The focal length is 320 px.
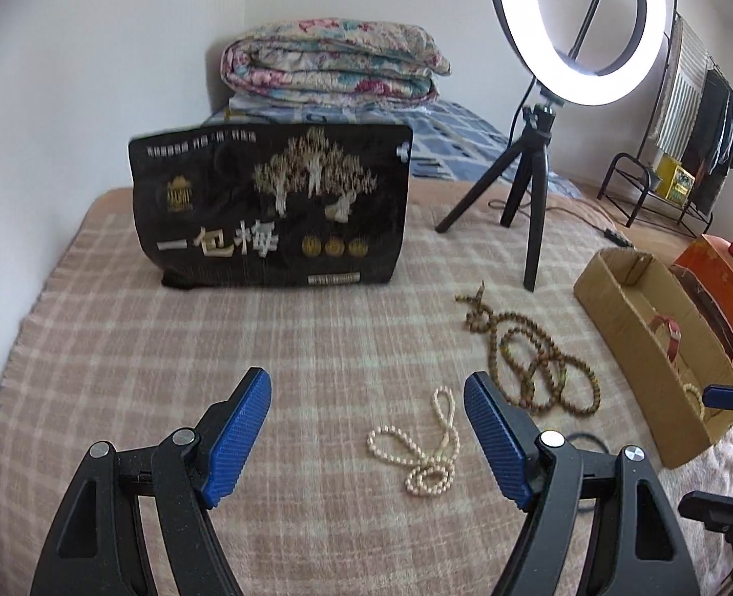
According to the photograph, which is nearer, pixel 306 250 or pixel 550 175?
pixel 306 250

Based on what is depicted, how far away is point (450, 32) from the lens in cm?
106.9

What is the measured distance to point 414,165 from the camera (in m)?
0.57

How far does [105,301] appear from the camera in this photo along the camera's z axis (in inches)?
9.38

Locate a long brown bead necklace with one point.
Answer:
(531, 357)

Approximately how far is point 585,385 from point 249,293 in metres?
0.32

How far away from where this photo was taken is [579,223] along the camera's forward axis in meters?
0.47

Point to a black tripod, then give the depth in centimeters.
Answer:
[538,192], 28.7 centimeters

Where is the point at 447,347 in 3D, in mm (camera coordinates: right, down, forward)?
(67, 41, 256)

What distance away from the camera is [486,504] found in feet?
0.54

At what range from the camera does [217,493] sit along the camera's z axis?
0.200 feet

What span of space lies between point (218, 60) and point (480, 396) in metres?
1.20

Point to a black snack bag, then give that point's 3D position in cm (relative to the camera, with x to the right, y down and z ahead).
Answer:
(271,209), at (-7.7, -7.1, 24.2)

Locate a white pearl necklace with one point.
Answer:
[422, 449]

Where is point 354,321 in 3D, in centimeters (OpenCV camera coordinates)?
(-1.0, 2.0, 26.5)

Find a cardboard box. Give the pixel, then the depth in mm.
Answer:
[619, 295], 243 mm

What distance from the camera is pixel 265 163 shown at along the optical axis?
21.6 centimetres

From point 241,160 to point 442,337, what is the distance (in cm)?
21.7

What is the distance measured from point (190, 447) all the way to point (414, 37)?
42.92 inches

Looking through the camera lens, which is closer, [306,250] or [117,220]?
[306,250]

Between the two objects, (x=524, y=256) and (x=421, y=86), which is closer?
(x=524, y=256)

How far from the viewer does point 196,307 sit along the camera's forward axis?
0.832 feet
